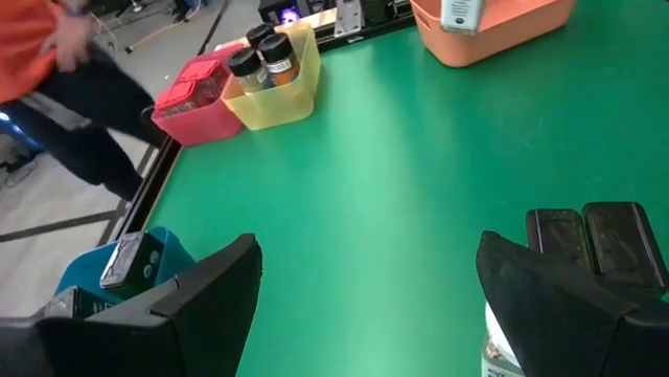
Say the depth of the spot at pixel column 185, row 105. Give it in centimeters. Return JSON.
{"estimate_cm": 50.4}

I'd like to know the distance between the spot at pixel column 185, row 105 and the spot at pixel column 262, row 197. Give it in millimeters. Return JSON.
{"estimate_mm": 202}

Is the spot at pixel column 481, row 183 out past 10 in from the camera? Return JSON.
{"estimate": true}

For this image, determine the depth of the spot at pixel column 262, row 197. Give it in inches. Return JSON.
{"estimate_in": 17.1}

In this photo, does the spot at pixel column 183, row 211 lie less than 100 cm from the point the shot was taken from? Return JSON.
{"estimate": true}

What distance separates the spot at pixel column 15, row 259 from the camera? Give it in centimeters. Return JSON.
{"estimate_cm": 199.1}

